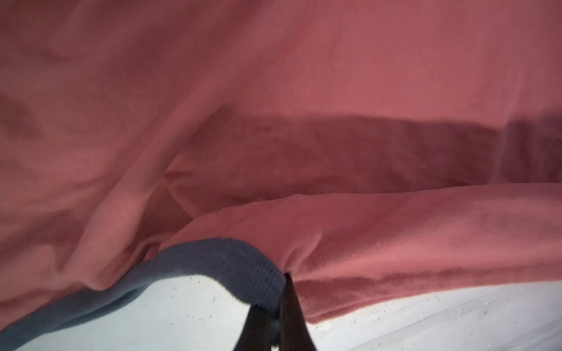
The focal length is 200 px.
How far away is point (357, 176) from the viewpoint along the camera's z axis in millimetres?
149

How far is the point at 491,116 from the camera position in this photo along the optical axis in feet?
0.48

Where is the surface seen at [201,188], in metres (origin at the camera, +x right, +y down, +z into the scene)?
(-0.054, 0.010, 0.141)

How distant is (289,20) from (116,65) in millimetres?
100

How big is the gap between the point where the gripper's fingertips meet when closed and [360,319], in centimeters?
18.4

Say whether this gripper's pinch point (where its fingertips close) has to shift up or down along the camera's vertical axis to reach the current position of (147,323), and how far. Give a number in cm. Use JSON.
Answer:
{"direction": "down", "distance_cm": 7.5}

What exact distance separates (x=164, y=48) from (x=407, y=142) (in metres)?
0.17

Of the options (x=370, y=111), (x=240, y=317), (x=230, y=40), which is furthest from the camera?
(x=240, y=317)

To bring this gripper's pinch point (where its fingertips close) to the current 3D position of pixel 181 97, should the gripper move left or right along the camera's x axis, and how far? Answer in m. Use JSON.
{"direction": "left", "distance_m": 0.057}

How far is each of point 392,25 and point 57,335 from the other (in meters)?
0.34

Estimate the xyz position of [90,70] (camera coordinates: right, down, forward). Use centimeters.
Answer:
(-10.3, -5.3, 10.8)

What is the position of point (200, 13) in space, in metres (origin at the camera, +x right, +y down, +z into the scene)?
(-0.042, -0.082, 0.107)

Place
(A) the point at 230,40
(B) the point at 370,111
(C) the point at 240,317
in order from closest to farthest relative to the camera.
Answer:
(A) the point at 230,40
(B) the point at 370,111
(C) the point at 240,317

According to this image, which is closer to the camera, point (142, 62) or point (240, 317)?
point (142, 62)

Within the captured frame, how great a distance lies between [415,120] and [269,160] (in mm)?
108

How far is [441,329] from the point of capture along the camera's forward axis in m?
0.25

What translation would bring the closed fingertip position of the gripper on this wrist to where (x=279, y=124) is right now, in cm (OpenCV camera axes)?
(0.2, -8.1, 3.8)

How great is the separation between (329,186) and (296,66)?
80 mm

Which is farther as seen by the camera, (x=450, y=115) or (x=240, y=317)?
(x=240, y=317)

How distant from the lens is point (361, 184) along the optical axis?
0.495 ft

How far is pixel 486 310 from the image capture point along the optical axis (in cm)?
24.7

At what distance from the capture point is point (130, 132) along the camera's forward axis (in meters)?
0.12

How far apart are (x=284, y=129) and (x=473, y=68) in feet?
0.44

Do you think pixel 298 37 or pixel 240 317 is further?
pixel 240 317

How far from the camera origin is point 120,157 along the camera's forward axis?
126 millimetres

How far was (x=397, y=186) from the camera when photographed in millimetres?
154

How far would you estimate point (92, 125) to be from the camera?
0.383 ft
